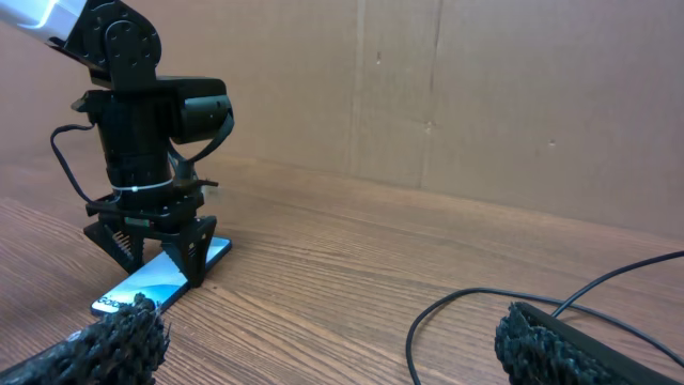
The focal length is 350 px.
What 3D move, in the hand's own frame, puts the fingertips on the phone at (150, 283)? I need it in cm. left: 21.2 centimetres / down: 18.2 centimetres / forward: 23.3 centimetres
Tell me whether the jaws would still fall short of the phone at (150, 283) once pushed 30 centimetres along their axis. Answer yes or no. no
